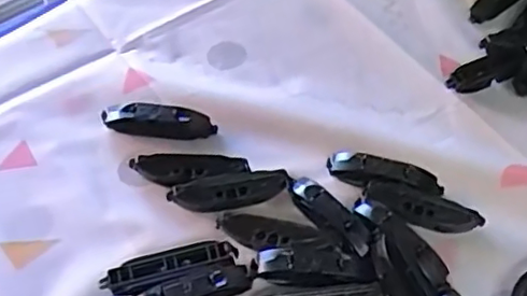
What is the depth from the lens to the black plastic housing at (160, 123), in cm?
48.2
